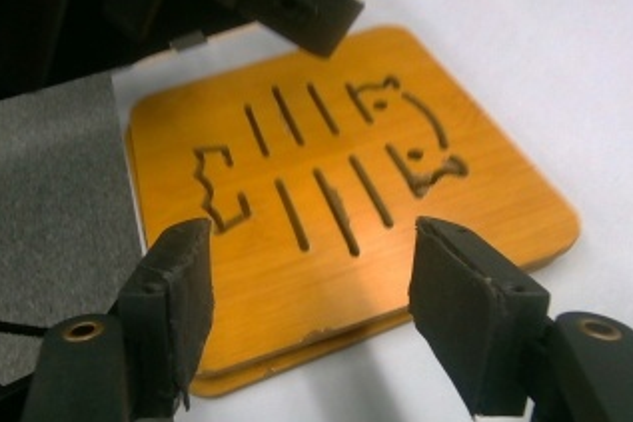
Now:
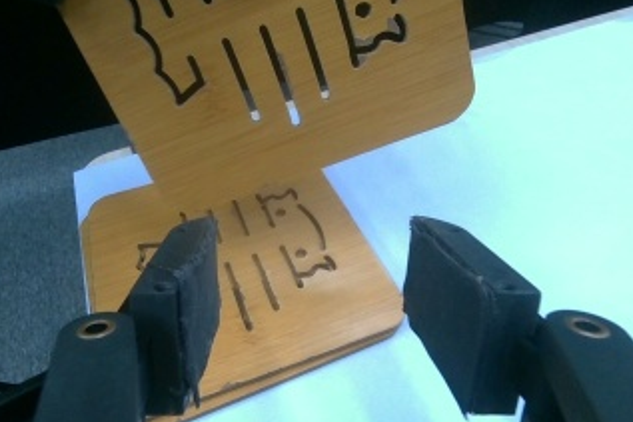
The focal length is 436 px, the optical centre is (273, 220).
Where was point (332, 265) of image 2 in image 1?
[461, 169]
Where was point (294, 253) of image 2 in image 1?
[405, 154]
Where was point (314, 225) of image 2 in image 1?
[429, 119]
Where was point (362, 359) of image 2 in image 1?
hidden
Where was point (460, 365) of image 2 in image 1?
on the gripper
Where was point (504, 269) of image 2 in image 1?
on the gripper
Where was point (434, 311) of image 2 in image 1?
on the gripper
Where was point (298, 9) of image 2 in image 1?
out of view
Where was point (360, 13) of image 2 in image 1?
out of view
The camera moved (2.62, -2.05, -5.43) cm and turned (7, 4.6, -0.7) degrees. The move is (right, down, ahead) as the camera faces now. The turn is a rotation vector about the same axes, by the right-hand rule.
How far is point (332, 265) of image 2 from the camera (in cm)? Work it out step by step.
Match in image 1: (461, 169)
Lens distortion: small
Corrected for the turn = (461, 169) rotated by (-7, -4.6, 0.7) degrees = (420, 225)
Disparity in x = 420 − 332 = 88 px
Pixels from centre = 420 − 273 = 147 px
Depth = (focal length × move right − pixels from centre × move ahead) ÷ disparity = (436 × 2.62 − 147 × (-5.43)) ÷ 88 = (1142.32 − (-798.21)) ÷ 88 = 1940.53 ÷ 88 = 22.1 cm
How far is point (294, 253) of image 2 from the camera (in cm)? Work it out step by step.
Match in image 1: (405, 154)
Lens distortion: small
Corrected for the turn = (405, 154) rotated by (-7, -4.6, 0.7) degrees = (367, 210)
Disparity in x = 367 − 294 = 73 px
Pixels from centre = 367 − 273 = 94 px
Depth = (focal length × move right − pixels from centre × move ahead) ÷ disparity = (436 × 2.62 − 94 × (-5.43)) ÷ 73 = (1142.32 − (-510.42)) ÷ 73 = 1652.74 ÷ 73 = 22.6 cm
